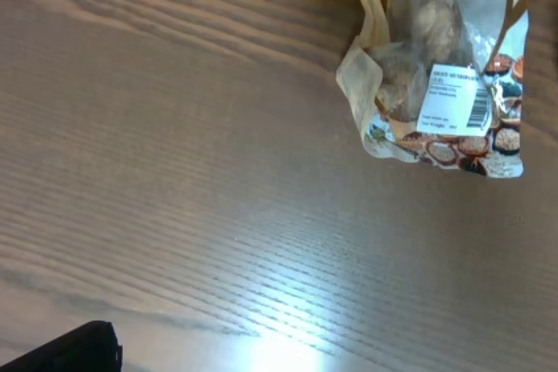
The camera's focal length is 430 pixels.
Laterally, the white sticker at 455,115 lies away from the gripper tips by 8.0 cm right.
